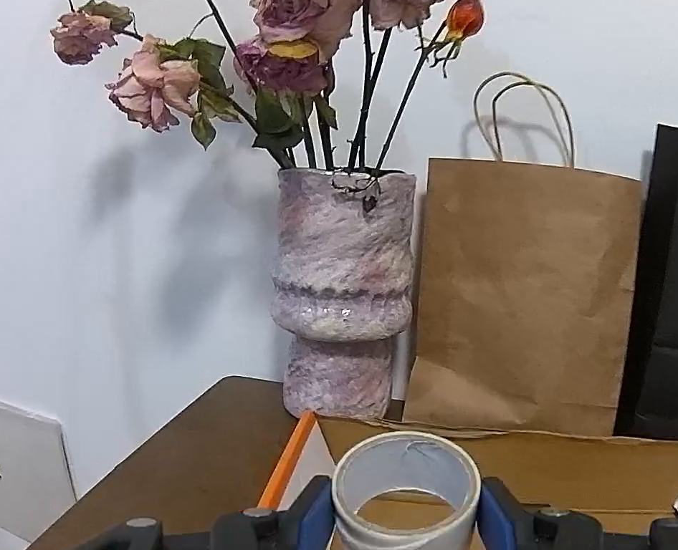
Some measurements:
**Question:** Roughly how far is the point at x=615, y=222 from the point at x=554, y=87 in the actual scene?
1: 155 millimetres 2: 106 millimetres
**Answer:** 1

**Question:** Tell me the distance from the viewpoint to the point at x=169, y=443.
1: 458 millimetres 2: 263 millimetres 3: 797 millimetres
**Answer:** 1

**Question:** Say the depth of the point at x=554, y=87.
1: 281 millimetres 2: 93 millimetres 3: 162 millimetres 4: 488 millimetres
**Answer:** 4

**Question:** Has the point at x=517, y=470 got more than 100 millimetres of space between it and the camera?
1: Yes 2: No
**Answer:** 1

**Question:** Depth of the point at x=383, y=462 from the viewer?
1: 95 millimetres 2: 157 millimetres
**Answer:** 2

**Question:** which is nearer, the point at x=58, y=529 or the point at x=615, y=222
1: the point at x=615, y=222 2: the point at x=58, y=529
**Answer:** 2

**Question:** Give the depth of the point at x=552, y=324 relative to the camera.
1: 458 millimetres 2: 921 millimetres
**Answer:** 1

